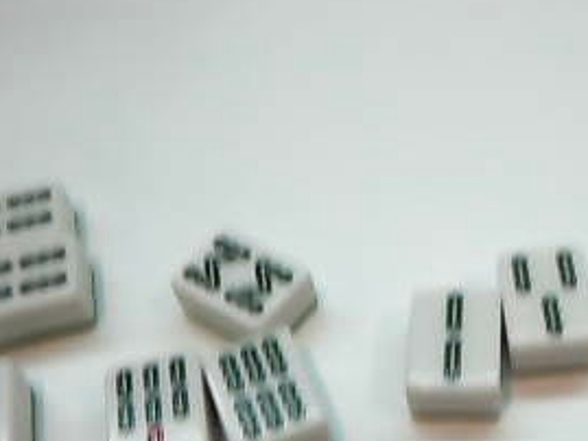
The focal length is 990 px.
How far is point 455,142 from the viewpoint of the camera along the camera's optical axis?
432mm

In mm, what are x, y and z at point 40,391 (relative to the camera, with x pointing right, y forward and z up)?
(-92, 386, -63)

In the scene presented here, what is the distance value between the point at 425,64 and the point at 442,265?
0.123m

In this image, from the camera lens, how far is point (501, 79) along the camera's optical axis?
1.490 feet

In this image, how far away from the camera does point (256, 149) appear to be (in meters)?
0.452

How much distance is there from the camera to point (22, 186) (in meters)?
0.427

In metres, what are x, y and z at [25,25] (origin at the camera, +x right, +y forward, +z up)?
(-0.136, 0.542, 0.100)

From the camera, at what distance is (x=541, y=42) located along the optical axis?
467 millimetres

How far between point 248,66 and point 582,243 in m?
0.192

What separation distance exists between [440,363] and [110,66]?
0.254 metres

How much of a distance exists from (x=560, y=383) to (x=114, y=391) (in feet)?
0.508

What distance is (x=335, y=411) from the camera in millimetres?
355

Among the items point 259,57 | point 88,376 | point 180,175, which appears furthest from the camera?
point 259,57

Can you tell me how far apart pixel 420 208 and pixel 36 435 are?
169 mm

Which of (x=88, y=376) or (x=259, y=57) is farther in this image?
(x=259, y=57)

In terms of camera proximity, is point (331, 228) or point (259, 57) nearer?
point (331, 228)

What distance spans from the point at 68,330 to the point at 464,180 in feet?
0.556

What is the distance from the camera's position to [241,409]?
33.7 cm

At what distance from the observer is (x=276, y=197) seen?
0.430 meters

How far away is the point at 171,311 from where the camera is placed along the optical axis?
1.310ft

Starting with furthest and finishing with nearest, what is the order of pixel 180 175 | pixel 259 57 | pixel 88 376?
pixel 259 57
pixel 180 175
pixel 88 376

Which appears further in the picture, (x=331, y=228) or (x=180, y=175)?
(x=180, y=175)

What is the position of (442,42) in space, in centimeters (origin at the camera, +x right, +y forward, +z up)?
(7.2, 47.9, 8.7)
